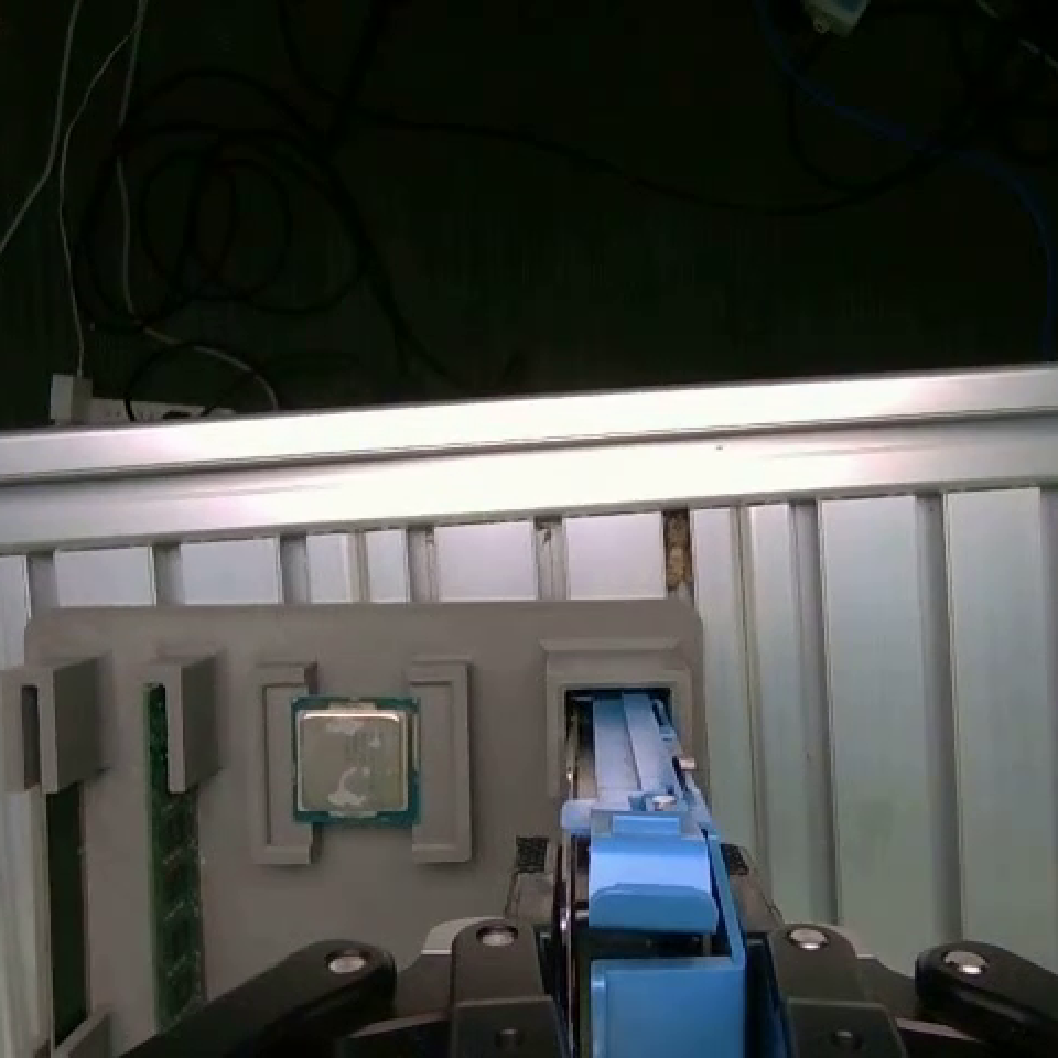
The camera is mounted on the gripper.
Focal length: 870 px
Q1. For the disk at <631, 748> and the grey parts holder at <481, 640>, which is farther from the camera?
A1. The grey parts holder, by depth.

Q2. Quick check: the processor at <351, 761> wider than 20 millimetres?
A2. Yes.

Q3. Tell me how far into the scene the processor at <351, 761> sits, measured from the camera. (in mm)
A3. 253 millimetres, roughly.

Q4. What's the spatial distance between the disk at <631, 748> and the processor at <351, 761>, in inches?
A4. Estimated: 4.1 inches.

